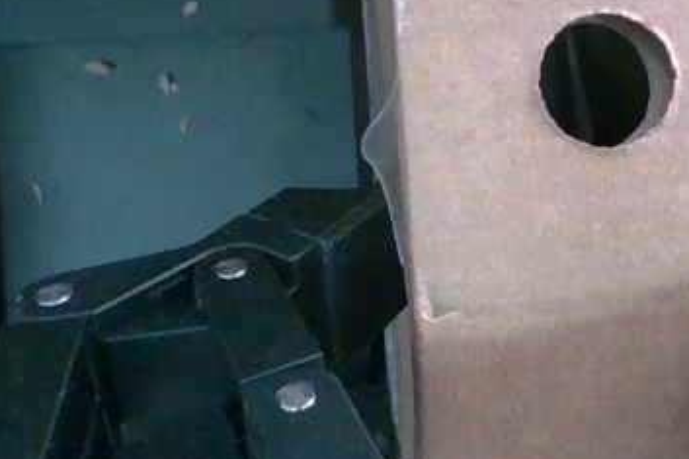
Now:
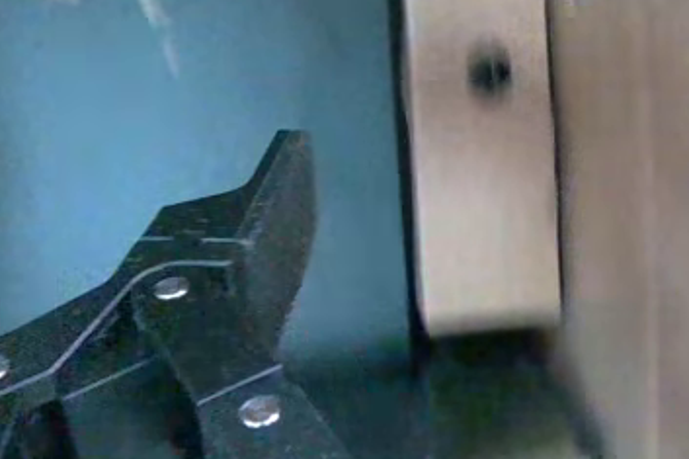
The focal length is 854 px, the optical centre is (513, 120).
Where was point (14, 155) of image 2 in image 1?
[61, 203]
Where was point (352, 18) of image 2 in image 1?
[325, 99]
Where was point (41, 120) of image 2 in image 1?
[83, 176]
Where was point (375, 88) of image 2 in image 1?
[342, 153]
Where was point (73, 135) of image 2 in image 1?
[106, 188]
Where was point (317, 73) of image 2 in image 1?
[297, 141]
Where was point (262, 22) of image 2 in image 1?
[255, 102]
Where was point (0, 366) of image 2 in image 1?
on the gripper
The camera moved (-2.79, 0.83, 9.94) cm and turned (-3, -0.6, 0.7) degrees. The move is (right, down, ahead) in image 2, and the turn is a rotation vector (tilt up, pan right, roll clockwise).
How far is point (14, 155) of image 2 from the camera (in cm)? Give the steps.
Match in image 1: (61, 203)
Lens distortion: small
Corrected for the turn = (61, 203) rotated by (3, 0.6, -0.7) degrees = (75, 163)
Parallax in x = 75 - 14 = 61 px
Pixels from centre = 75 - 513 = -438 px
Depth = (focal length * move right - pixels from centre * move ahead) / parallax = (854 * (-2.79) - (-438) * 9.94) / 61 = (-2382.66 - (-4353.72)) / 61 = 1971.06 / 61 = 32.3 cm
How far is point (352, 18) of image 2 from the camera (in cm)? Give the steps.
Match in image 1: (325, 99)
Lens distortion: small
Corrected for the turn = (325, 99) rotated by (3, 0.6, -0.7) degrees = (333, 57)
Parallax in y = 57 - 18 = 39 px
Pixels from centre = 57 - 120 = -63 px
Depth = (focal length * move down - pixels from centre * move ahead) / parallax = (854 * 0.83 - (-63) * 9.94) / 39 = (708.82 - (-626.22)) / 39 = 1335.04 / 39 = 34.2 cm
